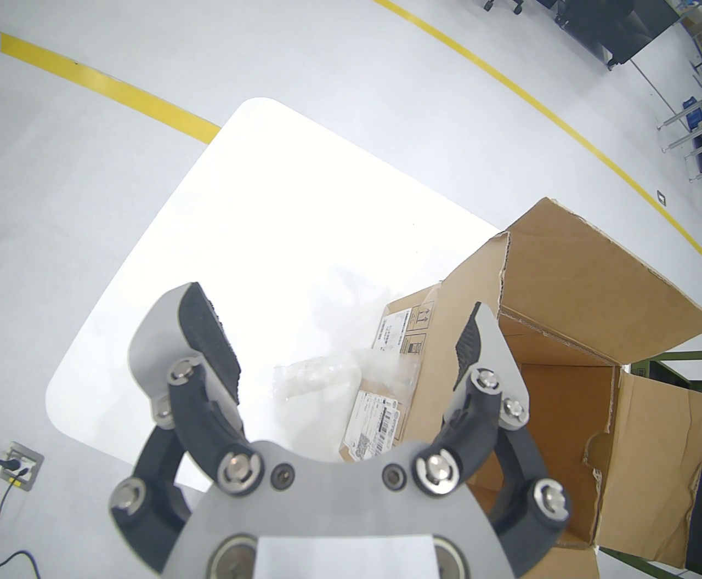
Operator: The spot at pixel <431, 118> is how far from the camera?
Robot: Maybe 4.6 feet.
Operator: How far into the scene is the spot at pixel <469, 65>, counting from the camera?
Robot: Estimated at 5.2 feet.
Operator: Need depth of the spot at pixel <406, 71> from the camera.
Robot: The camera is 4.7 feet from the spot at pixel <406, 71>.
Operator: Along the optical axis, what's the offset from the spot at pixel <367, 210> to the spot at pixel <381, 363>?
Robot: Depth difference is -0.4 feet.
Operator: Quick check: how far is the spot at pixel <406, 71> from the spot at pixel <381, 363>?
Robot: About 5.7 feet, straight-line.
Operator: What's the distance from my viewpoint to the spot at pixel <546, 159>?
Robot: Its depth is about 5.3 feet.
